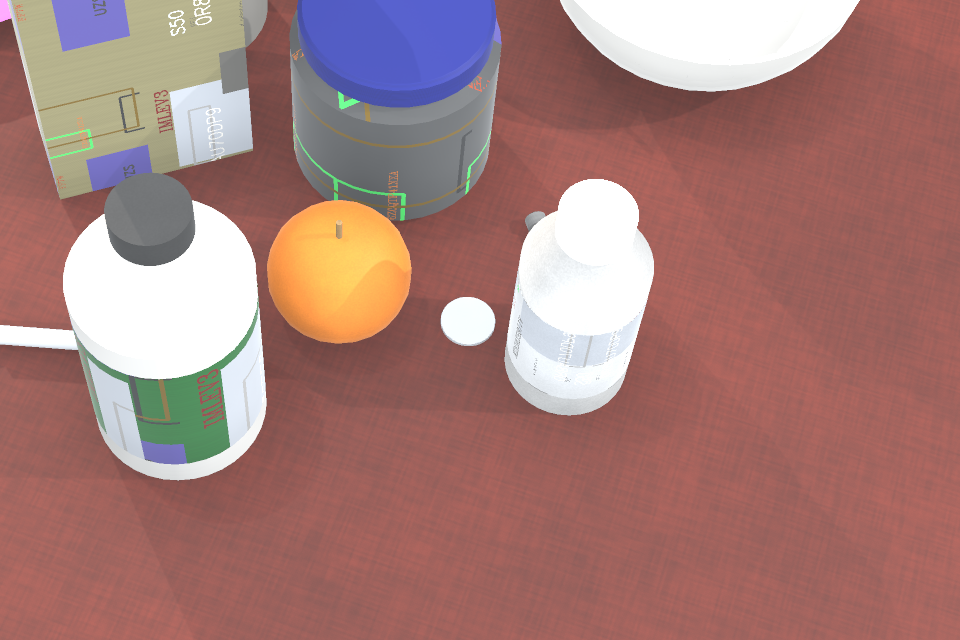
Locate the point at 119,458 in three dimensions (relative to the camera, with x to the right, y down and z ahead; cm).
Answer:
(-14.6, 5.6, 72.1)

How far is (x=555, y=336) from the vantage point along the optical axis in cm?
69.2

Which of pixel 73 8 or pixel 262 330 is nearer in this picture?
pixel 73 8

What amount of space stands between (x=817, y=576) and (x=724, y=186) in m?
0.19

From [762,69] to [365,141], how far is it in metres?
0.18

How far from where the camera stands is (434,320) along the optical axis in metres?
0.76

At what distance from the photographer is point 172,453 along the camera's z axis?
0.70 m

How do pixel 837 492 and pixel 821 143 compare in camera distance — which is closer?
pixel 837 492

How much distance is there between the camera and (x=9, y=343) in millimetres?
740

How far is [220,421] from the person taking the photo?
688mm

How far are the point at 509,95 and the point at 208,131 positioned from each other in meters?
0.14

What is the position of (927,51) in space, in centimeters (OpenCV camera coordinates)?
(21.4, -12.9, 85.6)

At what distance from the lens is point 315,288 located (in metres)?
0.71

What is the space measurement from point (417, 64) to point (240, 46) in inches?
3.09

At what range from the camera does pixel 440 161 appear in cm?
75.0

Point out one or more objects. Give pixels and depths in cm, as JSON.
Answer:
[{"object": "jar", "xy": [394, 99], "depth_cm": 71.1}, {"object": "coin", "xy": [467, 321], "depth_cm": 76.2}]

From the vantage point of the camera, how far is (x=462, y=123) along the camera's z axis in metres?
0.74

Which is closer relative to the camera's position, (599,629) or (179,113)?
(599,629)
